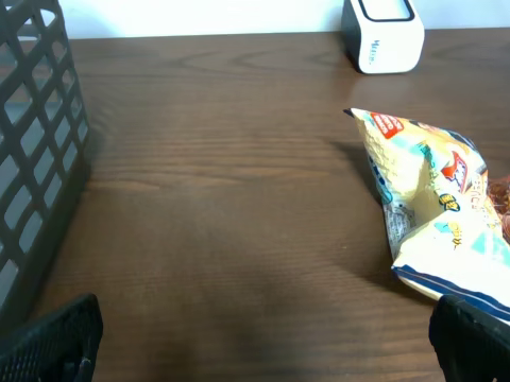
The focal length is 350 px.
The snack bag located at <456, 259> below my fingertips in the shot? No.
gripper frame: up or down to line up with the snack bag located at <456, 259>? In gripper coordinates, pointing straight at the snack bag located at <456, 259> requires the gripper to move down.
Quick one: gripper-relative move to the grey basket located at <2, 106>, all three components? The move is 13.3 cm to the left, 3.5 cm up and 10.4 cm forward.
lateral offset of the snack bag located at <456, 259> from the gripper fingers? It comes to 10.3 cm to the right.
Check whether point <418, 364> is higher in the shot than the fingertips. No.
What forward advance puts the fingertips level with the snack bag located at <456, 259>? That'd be 7.8 cm.
